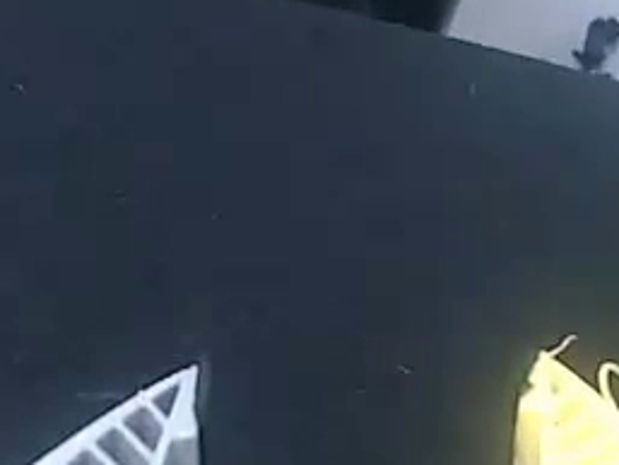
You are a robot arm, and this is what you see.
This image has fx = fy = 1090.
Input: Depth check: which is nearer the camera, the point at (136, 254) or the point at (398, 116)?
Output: the point at (136, 254)
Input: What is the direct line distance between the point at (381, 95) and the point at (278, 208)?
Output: 0.115 m
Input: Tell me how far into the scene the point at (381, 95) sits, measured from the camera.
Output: 0.495 m
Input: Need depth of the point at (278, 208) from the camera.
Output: 0.404 m
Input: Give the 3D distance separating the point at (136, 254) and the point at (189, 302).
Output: 0.028 m
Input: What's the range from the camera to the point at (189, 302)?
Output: 0.349 m
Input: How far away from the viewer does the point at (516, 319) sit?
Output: 0.381 m
